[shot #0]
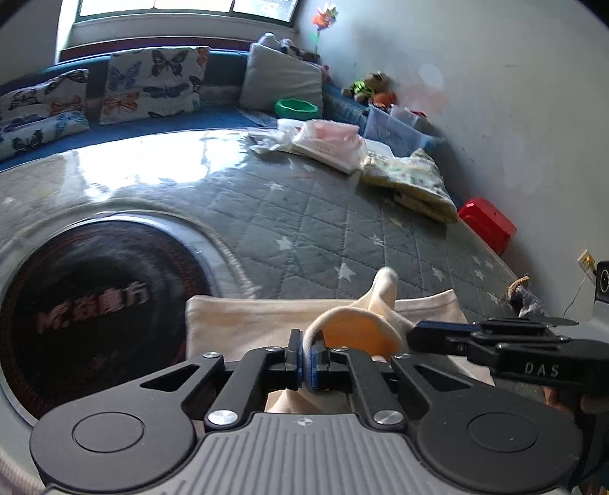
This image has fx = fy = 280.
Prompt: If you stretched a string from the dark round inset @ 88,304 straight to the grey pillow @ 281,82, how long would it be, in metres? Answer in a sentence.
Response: Between the dark round inset @ 88,304 and the grey pillow @ 281,82, the distance is 1.87m.

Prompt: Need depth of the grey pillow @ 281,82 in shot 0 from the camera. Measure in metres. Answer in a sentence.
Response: The z-distance from the camera to the grey pillow @ 281,82 in shot 0 is 1.58m.

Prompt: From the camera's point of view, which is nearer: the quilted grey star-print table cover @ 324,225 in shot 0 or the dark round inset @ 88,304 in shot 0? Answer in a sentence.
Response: For the quilted grey star-print table cover @ 324,225 in shot 0 versus the dark round inset @ 88,304 in shot 0, closer to the camera is the dark round inset.

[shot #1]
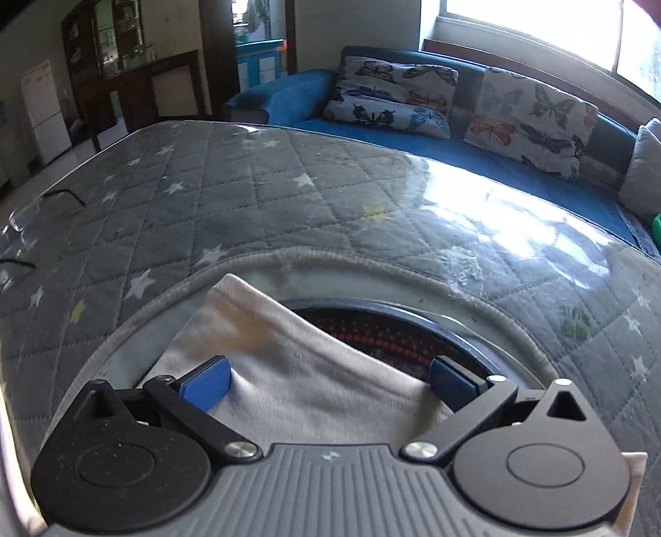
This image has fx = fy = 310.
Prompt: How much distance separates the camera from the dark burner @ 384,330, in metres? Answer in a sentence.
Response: In camera coordinates, the dark burner @ 384,330 has a depth of 0.17m.

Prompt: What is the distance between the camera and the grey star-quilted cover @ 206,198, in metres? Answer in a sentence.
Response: Seen from the camera, the grey star-quilted cover @ 206,198 lies at a depth of 0.26m.

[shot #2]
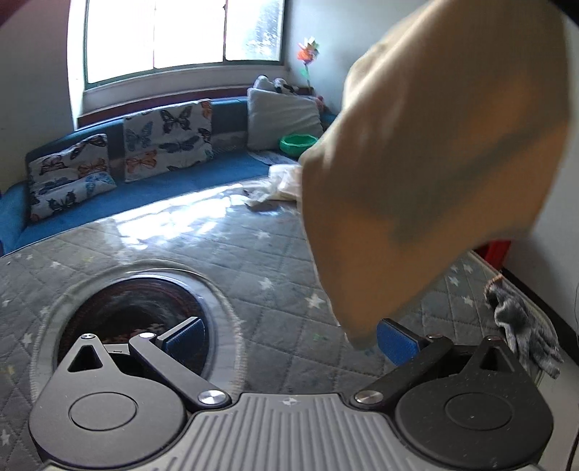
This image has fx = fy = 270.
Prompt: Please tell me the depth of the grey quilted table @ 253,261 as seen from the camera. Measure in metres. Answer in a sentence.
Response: In this image, the depth of the grey quilted table @ 253,261 is roughly 0.40m.

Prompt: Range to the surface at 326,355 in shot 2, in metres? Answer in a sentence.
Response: From the lens, the surface at 326,355 in shot 2 is about 0.28m away.

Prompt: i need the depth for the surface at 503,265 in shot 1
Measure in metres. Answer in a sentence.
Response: The distance from the camera to the surface at 503,265 in shot 1 is 0.20m.

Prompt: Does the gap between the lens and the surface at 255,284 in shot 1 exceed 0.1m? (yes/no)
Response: Yes

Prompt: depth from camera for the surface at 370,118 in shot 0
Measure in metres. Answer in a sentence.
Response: As far as I can tell, the surface at 370,118 in shot 0 is 1.50m from the camera.

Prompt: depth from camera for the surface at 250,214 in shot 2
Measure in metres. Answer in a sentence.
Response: The scene depth at the surface at 250,214 in shot 2 is 0.51m.

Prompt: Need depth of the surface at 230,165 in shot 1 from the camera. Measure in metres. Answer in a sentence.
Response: From where the picture was taken, the surface at 230,165 in shot 1 is about 0.31m away.

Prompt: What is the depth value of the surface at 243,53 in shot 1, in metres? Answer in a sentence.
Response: The camera is separated from the surface at 243,53 in shot 1 by 2.27m.

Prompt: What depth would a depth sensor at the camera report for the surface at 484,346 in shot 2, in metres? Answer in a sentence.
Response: The surface at 484,346 in shot 2 has a depth from the camera of 0.08m.

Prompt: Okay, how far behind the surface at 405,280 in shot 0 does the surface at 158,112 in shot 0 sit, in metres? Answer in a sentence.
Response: From the viewpoint, the surface at 158,112 in shot 0 is farther than the surface at 405,280 in shot 0 by approximately 0.92m.

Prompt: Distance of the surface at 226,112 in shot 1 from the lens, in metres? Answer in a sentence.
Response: The camera is separated from the surface at 226,112 in shot 1 by 1.12m.

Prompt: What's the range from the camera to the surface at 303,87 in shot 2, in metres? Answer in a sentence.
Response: The camera is separated from the surface at 303,87 in shot 2 by 2.13m.

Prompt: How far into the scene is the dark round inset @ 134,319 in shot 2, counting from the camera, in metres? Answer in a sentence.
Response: The distance between the lens and the dark round inset @ 134,319 in shot 2 is 0.30m.

